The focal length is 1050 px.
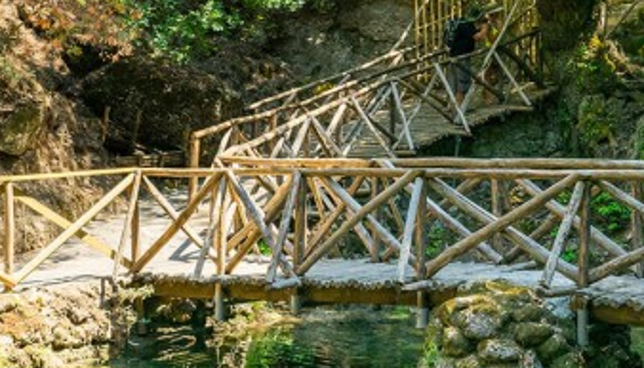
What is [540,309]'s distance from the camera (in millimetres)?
8455

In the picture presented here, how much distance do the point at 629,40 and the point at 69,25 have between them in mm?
8616

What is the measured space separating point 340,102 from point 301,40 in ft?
20.0

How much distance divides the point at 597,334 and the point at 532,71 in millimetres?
8815

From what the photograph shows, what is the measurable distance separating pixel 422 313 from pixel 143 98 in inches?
370

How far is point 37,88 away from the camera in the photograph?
15.4 m

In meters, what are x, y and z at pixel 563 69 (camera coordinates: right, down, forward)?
(3.74, -1.77, 16.26)

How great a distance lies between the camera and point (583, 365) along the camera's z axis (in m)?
8.38

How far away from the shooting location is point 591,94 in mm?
15521

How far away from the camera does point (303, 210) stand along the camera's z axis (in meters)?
9.67

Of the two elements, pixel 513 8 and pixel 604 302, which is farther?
pixel 513 8

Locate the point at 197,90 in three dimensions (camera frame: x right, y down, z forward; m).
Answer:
(-2.09, -1.57, 17.64)

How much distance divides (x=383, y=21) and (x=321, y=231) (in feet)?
38.4

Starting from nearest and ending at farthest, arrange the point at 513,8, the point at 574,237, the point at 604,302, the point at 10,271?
the point at 604,302
the point at 10,271
the point at 574,237
the point at 513,8

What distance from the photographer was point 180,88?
17516 mm

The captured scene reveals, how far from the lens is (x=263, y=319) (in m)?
12.7

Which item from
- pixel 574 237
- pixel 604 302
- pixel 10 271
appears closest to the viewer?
pixel 604 302

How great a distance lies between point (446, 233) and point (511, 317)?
6.51 m

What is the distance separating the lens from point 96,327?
414 inches

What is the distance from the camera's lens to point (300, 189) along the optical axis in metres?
9.57

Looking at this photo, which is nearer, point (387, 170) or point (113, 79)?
point (387, 170)

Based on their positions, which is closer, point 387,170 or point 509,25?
point 387,170

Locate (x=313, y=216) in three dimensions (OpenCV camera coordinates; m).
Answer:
(-0.11, 0.44, 14.25)
